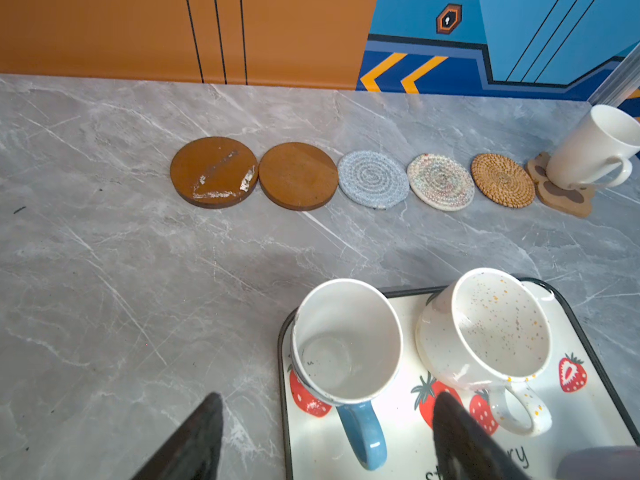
<question>How far do I shift left or right to line up with the light blue cup at pixel (348, 344)?</question>
<answer>right 2.1 centimetres</answer>
<question>how far forward must the claw go to be level with the light blue cup at pixel (348, 344)</question>
<answer>about 16.2 centimetres</answer>
